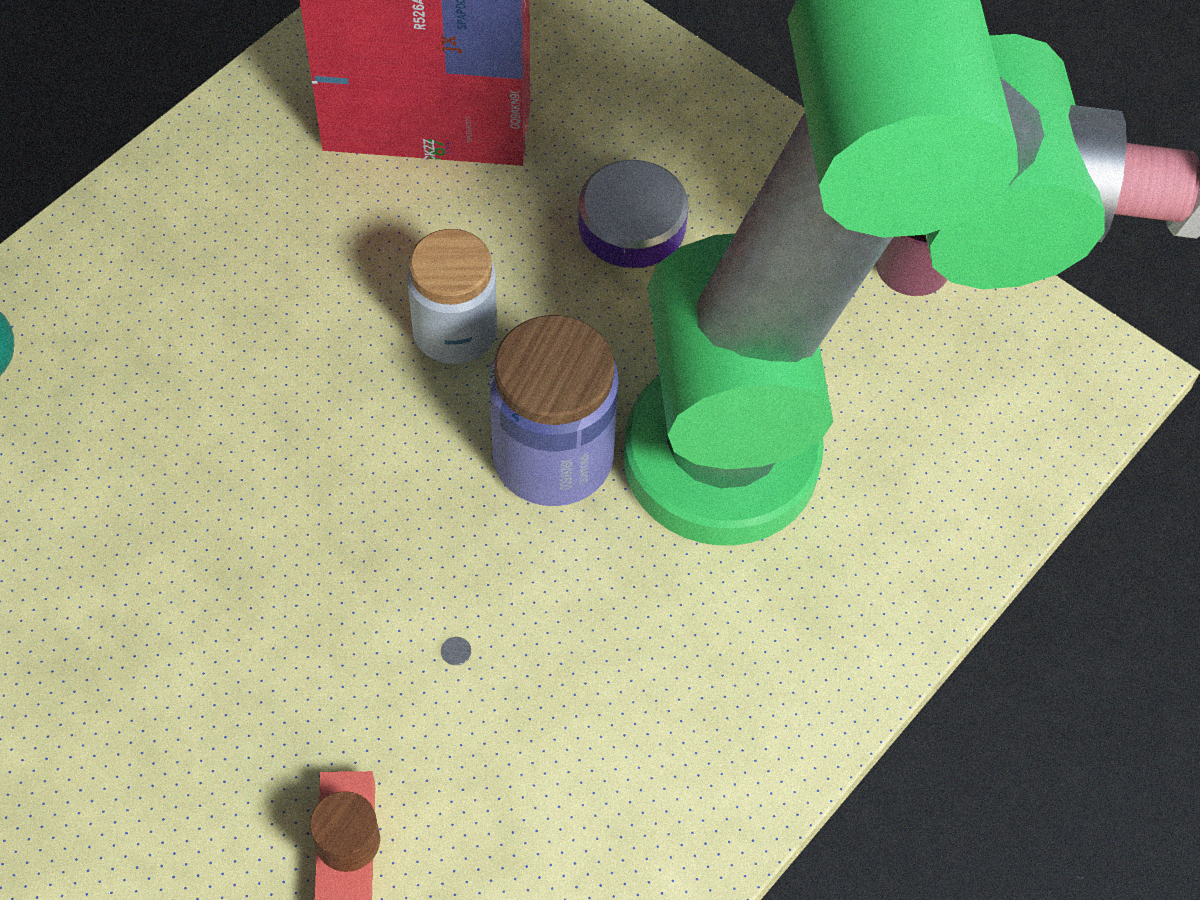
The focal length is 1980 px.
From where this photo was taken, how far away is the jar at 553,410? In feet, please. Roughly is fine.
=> 4 feet
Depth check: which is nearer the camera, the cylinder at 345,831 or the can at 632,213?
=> the cylinder
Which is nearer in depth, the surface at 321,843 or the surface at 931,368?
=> the surface at 321,843
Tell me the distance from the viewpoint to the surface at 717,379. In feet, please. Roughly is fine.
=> 4 feet
